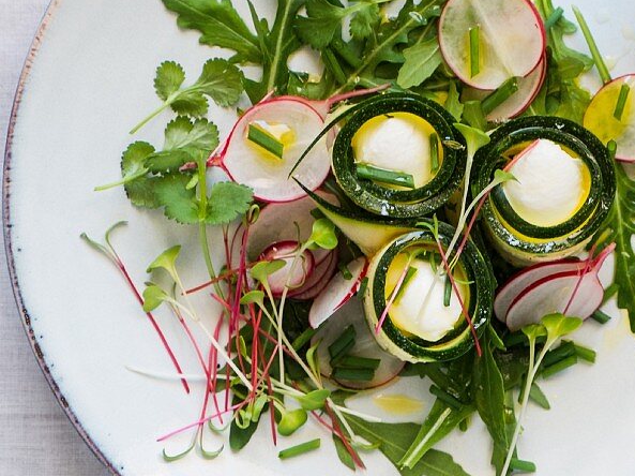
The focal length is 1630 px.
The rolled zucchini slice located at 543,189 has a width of 4.2 centimetres.
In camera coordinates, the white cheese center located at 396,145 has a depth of 47.9 centimetres.
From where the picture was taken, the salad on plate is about 47.8 centimetres away.
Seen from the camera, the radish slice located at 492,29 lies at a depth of 48.7 centimetres.
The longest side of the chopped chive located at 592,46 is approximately 2.6 centimetres.
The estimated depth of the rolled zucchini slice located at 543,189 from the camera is 47.9 centimetres.
